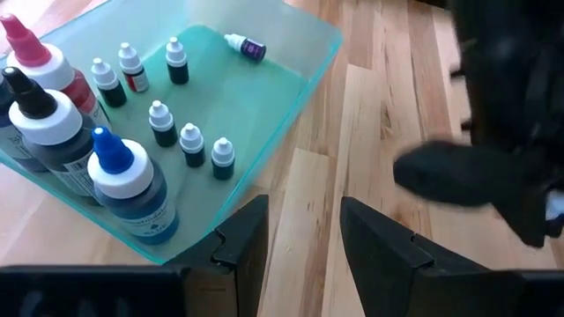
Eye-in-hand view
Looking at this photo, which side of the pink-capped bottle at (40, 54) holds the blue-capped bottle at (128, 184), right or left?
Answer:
right
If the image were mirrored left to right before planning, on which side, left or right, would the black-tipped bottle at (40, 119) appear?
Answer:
right
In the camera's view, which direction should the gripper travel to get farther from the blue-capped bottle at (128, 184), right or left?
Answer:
right
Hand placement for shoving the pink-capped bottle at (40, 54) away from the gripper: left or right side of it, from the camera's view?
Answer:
right
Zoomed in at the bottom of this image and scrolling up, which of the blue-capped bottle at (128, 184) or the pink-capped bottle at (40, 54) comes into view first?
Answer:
the blue-capped bottle
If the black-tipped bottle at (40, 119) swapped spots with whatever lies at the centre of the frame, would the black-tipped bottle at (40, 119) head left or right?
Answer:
right
